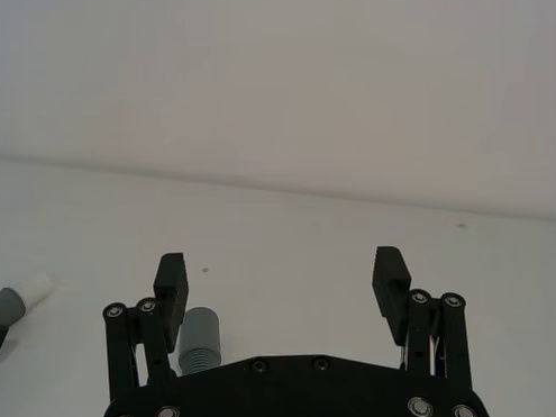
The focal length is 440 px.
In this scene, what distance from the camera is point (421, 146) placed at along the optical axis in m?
0.43

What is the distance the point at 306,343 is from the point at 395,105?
0.24m

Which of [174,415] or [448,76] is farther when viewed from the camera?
[448,76]

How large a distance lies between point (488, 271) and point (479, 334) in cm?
7.9

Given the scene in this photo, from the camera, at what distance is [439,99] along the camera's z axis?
1.332 ft

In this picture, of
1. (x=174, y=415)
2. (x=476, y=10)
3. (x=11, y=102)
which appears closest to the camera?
(x=174, y=415)

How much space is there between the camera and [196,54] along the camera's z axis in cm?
42.4

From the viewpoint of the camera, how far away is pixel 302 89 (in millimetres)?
424

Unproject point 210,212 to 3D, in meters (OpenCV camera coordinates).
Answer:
(-0.068, 0.005, 0.441)

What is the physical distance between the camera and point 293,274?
36.5 cm

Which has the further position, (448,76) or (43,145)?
(43,145)

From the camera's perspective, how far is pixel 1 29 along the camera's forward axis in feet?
1.47

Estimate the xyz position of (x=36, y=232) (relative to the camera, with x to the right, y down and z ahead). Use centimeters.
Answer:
(-22.6, 2.2, 40.3)

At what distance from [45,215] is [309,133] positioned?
275 millimetres

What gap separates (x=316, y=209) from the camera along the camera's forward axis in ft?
1.49

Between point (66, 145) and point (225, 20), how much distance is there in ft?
0.82

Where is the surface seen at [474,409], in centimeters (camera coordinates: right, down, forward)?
(4.7, 4.8, 10.6)

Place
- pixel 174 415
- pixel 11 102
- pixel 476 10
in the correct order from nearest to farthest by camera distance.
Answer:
pixel 174 415 → pixel 476 10 → pixel 11 102

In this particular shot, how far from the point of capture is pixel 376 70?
40.1 centimetres

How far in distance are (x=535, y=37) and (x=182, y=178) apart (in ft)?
1.21

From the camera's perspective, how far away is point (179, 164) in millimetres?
500

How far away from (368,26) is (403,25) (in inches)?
1.14

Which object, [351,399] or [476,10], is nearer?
[351,399]
